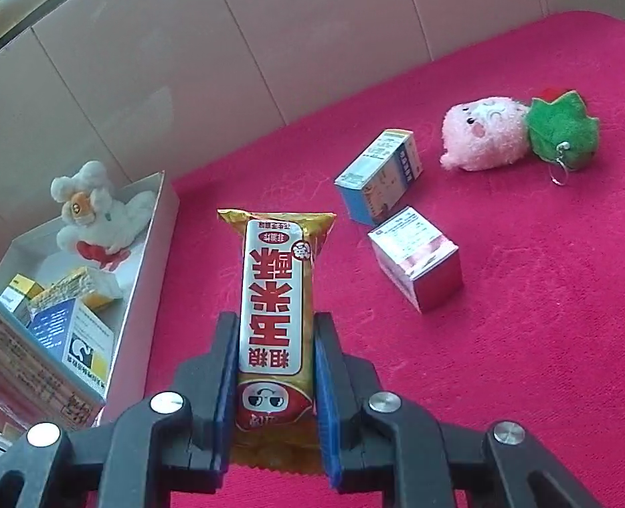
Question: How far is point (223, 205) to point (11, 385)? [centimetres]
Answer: 28.4 centimetres

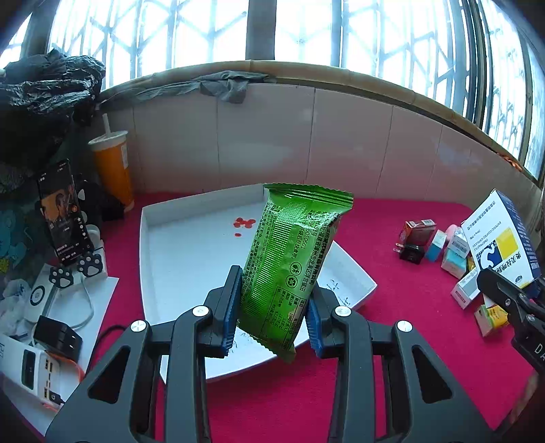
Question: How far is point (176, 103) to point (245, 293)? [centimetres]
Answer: 40.7 centimetres

